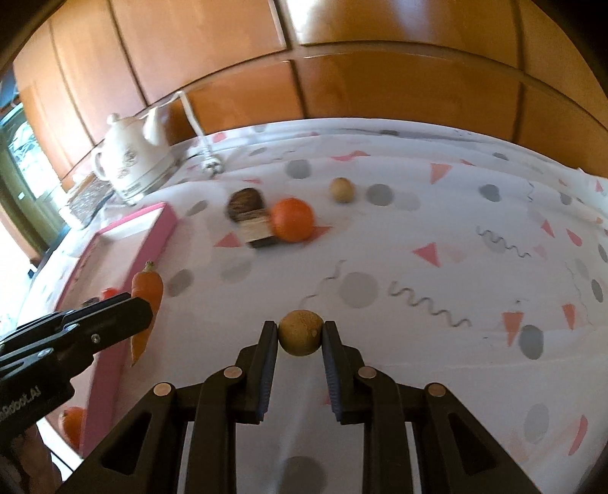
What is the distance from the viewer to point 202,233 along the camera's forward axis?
237mm

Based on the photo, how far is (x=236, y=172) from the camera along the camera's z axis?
28.8cm

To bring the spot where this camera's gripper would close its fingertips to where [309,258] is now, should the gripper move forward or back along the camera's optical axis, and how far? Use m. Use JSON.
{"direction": "forward", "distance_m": 0.063}

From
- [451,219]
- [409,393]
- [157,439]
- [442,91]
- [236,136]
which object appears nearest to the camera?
[157,439]

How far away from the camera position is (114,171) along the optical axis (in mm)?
318

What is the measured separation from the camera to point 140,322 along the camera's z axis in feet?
0.341

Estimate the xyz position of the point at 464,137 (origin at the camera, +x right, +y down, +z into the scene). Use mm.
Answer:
(260, -201, 257)

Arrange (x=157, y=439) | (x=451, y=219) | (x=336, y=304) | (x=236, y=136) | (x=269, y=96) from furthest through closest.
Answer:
(x=236, y=136), (x=269, y=96), (x=451, y=219), (x=336, y=304), (x=157, y=439)

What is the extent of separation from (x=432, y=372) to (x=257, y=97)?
18.11 inches

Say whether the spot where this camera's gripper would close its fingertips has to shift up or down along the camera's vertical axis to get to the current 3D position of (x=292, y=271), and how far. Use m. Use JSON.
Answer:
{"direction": "up", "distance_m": 0.031}

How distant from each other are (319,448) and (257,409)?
0.233 ft

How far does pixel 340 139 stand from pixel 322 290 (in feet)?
0.826

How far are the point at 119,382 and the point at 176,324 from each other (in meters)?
0.083

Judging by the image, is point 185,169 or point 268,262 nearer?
point 268,262

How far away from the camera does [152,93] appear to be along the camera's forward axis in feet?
1.135

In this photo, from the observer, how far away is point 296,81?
304 mm

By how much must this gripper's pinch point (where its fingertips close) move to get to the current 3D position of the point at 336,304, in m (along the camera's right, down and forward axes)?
(0.026, -0.009, 0.033)

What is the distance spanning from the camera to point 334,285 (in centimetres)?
17.2

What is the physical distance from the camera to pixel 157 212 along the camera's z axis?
0.262 meters

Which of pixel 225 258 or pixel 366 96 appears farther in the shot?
pixel 366 96

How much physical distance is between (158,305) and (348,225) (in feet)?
0.552

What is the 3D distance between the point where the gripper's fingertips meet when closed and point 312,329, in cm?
1.6

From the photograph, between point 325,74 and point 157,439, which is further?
point 325,74

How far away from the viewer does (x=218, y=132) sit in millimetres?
381

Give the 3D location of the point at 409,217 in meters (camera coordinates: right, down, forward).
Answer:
(0.105, -0.046, 0.202)

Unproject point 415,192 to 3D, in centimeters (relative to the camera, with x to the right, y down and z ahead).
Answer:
(12.3, -7.6, 21.7)

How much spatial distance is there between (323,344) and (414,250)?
120mm
